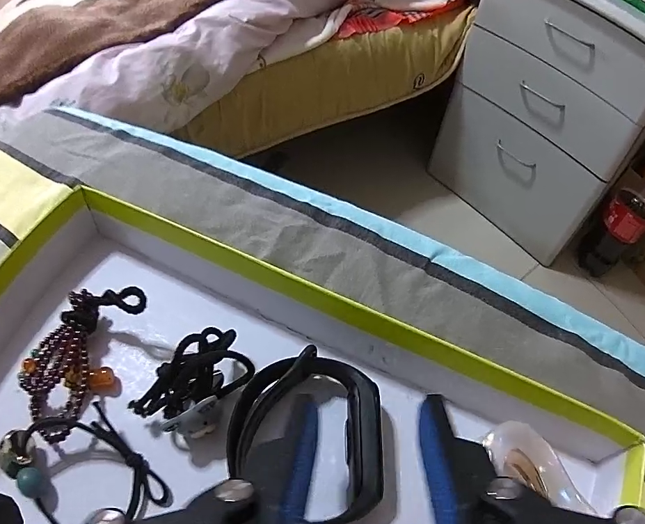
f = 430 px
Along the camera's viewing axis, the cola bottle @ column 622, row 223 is 0.74 m out.
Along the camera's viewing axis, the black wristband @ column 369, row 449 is 0.13 m out.
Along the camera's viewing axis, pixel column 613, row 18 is 0.49 m out.
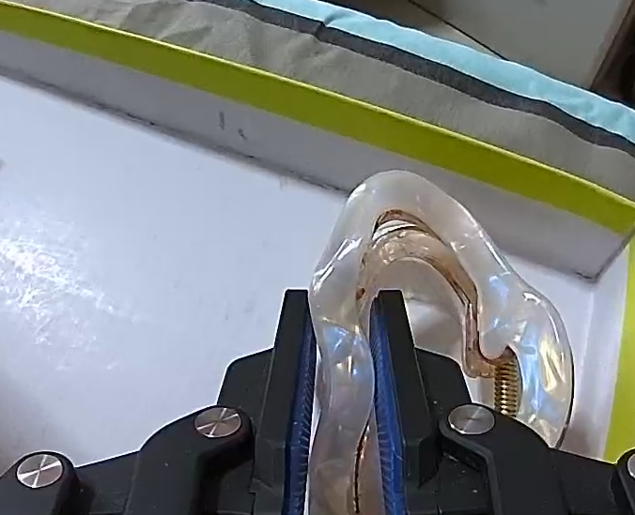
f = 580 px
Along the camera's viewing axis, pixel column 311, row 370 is 0.10 m out.
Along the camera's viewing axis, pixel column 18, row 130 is 0.17 m out.
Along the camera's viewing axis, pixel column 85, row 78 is 0.17 m out.
